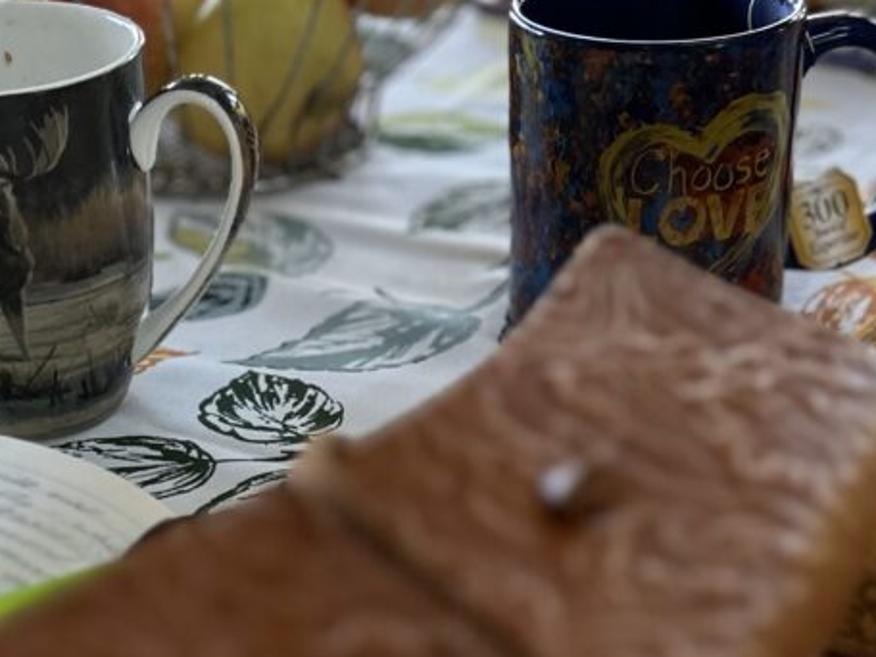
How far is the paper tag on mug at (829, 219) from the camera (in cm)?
59.2
